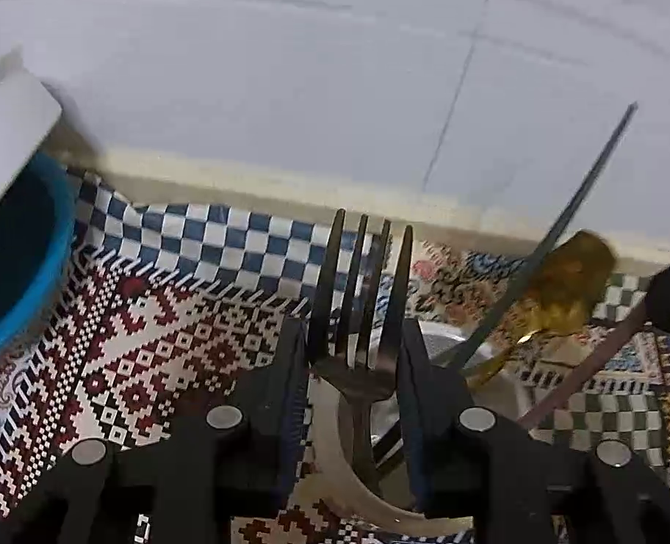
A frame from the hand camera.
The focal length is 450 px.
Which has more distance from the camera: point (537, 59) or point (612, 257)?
point (537, 59)
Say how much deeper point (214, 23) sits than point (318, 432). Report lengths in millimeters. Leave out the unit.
47
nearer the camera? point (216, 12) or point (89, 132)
point (216, 12)
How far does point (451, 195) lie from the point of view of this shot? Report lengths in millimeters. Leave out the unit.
297
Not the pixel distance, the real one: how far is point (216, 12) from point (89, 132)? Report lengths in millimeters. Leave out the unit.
142
